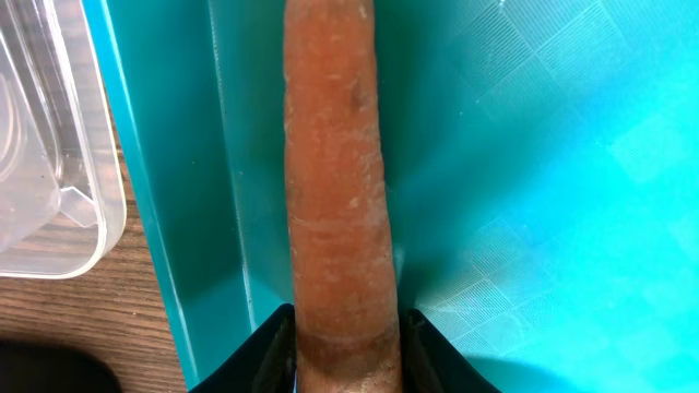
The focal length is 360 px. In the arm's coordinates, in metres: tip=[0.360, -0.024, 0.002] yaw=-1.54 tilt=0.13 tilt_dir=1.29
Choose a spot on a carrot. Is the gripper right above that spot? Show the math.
Carrot: pixel (347, 336)
Spot straight below the gripper: (347, 322)
Error right in the picture ≈ 0.002 m
Error up in the picture ≈ 0.012 m (measured parallel to the ground, though from here the point appears below the landing spot)
Picture right, in the arm's axes = (cos(yaw), sin(yaw)) = (cos(-1.54), sin(-1.54)) = (0.031, -1.000)
Picture up, in the arm's axes = (-sin(yaw), cos(yaw)) = (1.000, 0.031)
Move = error right · picture right + error up · picture up = 0.002 · (0.031, -1.000) + 0.012 · (1.000, 0.031) = (0.012, -0.002) m
New position = tip + move = (0.360, -0.024) + (0.012, -0.002) = (0.372, -0.026) m
Distance to move = √(0.012² + (-0.002)²) = 0.012 m
Lined up (within 0.02 m)? 0.012 < 0.02, so yes
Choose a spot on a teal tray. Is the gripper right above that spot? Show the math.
Teal tray: pixel (540, 92)
Spot straight below the gripper: (347, 322)
Error right in the picture ≈ 0.037 m
Error up in the picture ≈ 0.061 m
Picture right, in the arm's axes = (cos(yaw), sin(yaw)) = (cos(-1.54), sin(-1.54)) = (0.031, -1.000)
Picture up, in the arm's axes = (-sin(yaw), cos(yaw)) = (1.000, 0.031)
Move = error right · picture right + error up · picture up = 0.037 · (0.031, -1.000) + 0.061 · (1.000, 0.031) = (0.062, -0.035) m
New position = tip + move = (0.360, -0.024) + (0.062, -0.035) = (0.422, -0.059) m
Distance to move = √(0.062² + (-0.035)²) = 0.071 m
Lined up (within 0.02 m)? 0.071 ≥ 0.02, so no
